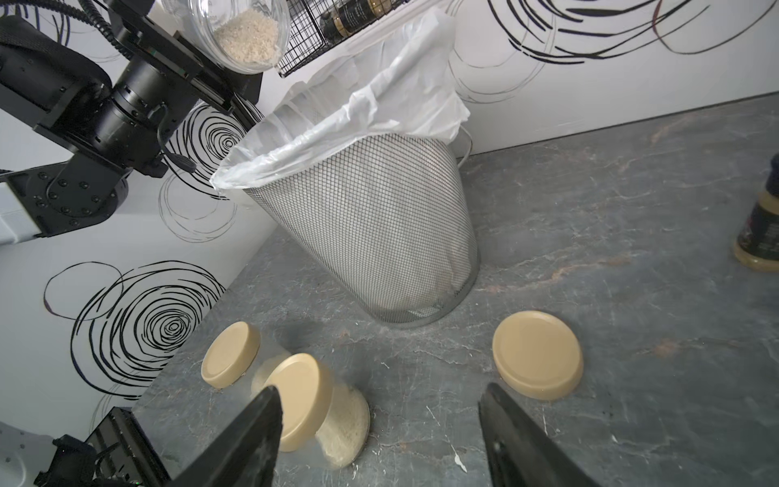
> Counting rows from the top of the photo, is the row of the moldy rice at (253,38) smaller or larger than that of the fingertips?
smaller
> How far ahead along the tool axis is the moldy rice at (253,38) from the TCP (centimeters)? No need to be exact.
24 cm
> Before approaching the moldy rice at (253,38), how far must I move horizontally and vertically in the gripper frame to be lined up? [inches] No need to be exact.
5 in left, 5 in up
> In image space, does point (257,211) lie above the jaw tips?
yes
